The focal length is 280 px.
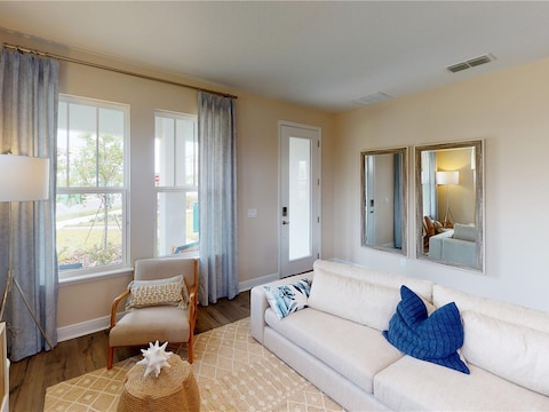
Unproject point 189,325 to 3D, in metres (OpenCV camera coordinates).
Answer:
(-0.70, 0.97, 2.20)

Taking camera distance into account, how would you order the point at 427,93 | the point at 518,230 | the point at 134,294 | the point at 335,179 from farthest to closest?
the point at 335,179 → the point at 427,93 → the point at 518,230 → the point at 134,294

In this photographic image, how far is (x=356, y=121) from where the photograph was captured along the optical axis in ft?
15.9

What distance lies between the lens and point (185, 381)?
1473 mm

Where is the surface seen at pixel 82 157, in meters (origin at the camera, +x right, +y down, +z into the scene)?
(-1.91, -0.48, 2.56)

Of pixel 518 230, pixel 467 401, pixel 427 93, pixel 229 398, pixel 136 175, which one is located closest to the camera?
pixel 467 401

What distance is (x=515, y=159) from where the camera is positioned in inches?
135

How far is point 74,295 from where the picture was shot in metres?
2.49

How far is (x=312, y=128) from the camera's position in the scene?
15.5 feet

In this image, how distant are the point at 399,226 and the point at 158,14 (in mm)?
3966

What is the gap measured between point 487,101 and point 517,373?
10.2ft

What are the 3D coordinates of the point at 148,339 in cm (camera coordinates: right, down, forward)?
(-99, 104, 207)

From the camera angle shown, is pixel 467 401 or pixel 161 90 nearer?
pixel 467 401

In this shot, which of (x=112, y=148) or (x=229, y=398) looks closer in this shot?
(x=229, y=398)

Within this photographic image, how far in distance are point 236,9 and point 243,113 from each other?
175 centimetres

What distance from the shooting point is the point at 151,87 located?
294cm

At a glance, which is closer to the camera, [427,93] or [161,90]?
[161,90]

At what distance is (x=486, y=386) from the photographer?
5.31 feet

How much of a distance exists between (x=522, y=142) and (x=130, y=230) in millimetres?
4350

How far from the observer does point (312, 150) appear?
474 centimetres

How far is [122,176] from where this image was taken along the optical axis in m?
2.82

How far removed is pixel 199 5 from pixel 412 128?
336cm

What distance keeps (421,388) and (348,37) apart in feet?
8.66
